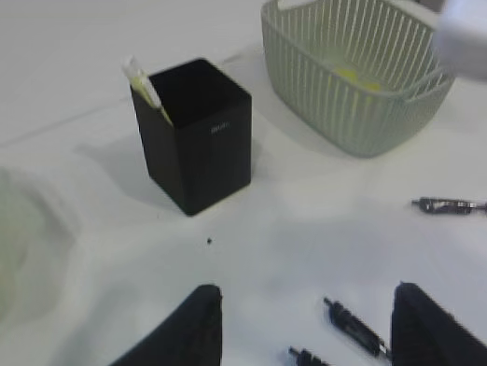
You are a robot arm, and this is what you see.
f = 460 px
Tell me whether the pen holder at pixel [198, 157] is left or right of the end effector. Confirmed: left.
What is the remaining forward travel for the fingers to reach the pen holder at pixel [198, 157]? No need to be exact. About 27 cm.
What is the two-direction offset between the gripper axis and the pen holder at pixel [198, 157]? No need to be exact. Shift 9 cm to the left and 4 cm down.
